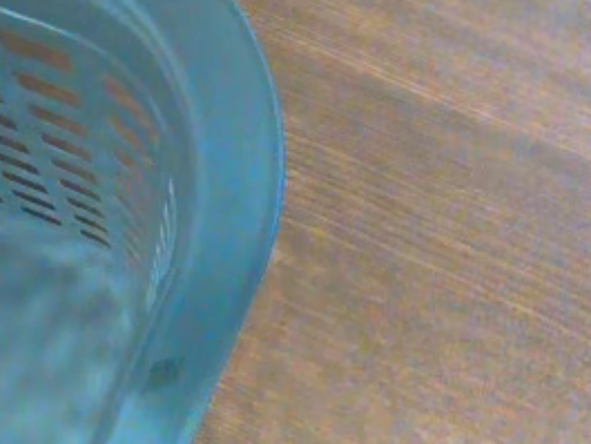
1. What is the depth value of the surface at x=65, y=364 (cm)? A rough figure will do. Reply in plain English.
The scene depth at the surface at x=65, y=364 is 38cm.
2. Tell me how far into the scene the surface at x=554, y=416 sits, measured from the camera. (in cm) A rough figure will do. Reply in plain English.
Measured from the camera, the surface at x=554, y=416 is 43cm away.
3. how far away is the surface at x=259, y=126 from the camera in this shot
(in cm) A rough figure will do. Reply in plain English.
From where the picture was taken, the surface at x=259, y=126 is about 15cm away.
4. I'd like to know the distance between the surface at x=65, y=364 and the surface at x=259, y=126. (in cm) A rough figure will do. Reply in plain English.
A string stretched from the surface at x=65, y=364 to the surface at x=259, y=126 would measure 28cm.
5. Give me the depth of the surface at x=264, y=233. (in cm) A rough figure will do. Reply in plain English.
The camera sees the surface at x=264, y=233 at a depth of 14cm.
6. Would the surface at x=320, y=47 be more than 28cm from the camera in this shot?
Yep
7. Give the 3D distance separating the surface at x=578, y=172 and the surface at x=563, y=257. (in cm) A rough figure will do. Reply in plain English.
The actual distance between the surface at x=578, y=172 and the surface at x=563, y=257 is close to 5cm.
